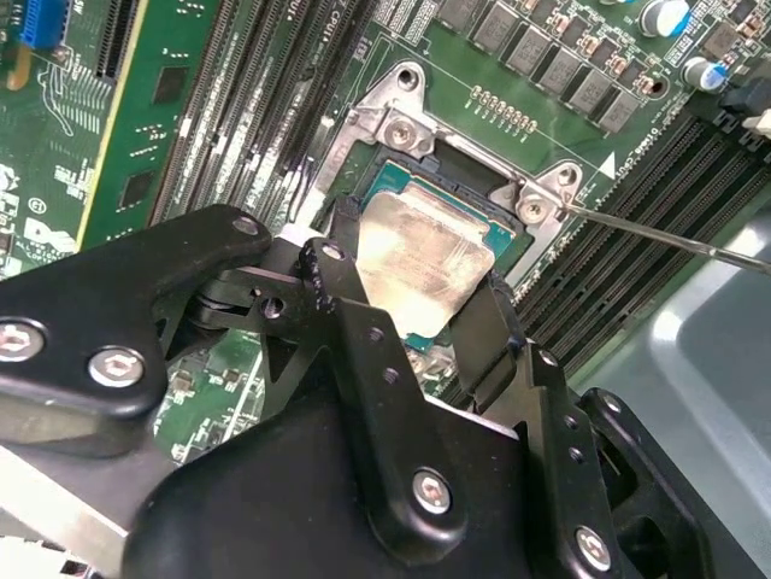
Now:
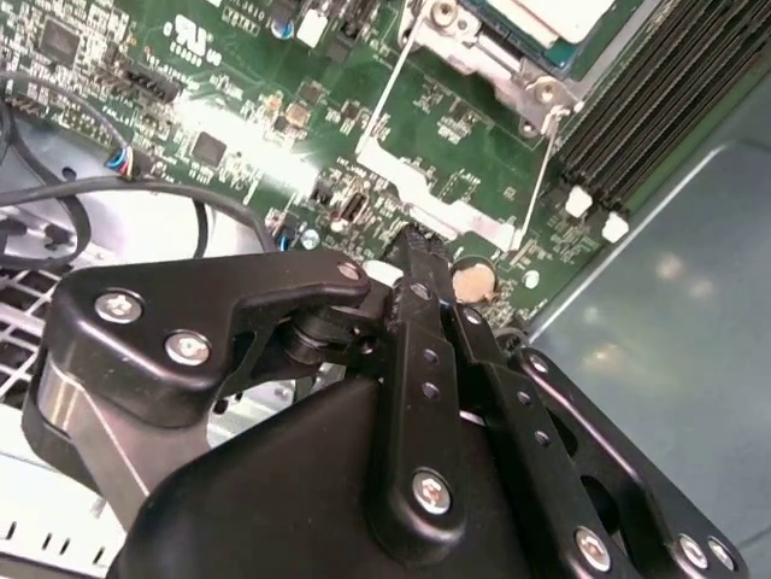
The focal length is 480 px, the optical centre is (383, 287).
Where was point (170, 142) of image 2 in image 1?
hidden
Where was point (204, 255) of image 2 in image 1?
hidden
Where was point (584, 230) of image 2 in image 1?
hidden
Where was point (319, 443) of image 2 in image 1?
on the gripper
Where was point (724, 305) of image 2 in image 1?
out of view
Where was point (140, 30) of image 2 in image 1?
hidden
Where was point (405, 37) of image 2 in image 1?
hidden
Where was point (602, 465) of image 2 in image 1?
on the gripper
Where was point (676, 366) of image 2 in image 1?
out of view
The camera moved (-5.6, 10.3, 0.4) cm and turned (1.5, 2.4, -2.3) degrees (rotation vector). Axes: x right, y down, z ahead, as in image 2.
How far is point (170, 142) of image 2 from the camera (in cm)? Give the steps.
In image 1: hidden, so can't triangulate
Depth ≈ 18.3 cm
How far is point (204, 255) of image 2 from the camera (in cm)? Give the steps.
In image 1: hidden, so can't triangulate
Depth ≈ 21.4 cm
